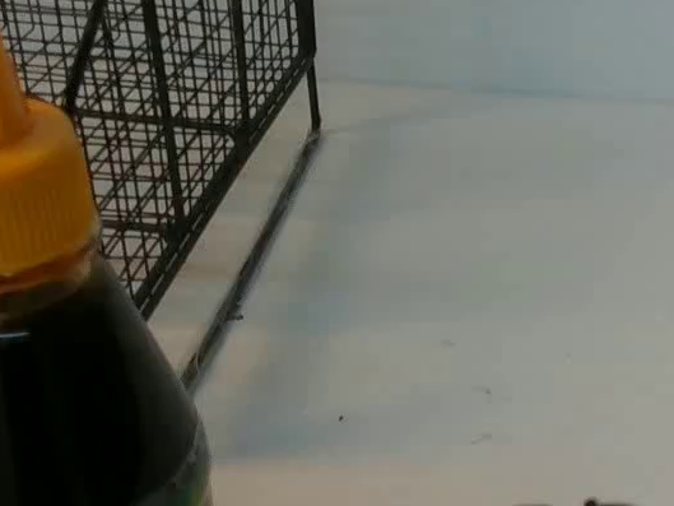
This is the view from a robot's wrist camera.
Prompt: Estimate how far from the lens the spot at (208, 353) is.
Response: The distance between the lens and the spot at (208, 353) is 40.6 cm.

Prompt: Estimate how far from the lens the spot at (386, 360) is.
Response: The distance between the lens and the spot at (386, 360) is 39.6 cm.

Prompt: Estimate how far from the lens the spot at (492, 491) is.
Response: The distance between the lens and the spot at (492, 491) is 34.2 cm.

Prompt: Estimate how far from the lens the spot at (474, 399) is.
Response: The distance between the lens and the spot at (474, 399) is 37.6 cm.

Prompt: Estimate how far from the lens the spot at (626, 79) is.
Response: The distance between the lens and the spot at (626, 79) is 53.4 cm.

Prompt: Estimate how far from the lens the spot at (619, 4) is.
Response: The distance between the lens and the spot at (619, 4) is 51.5 cm.

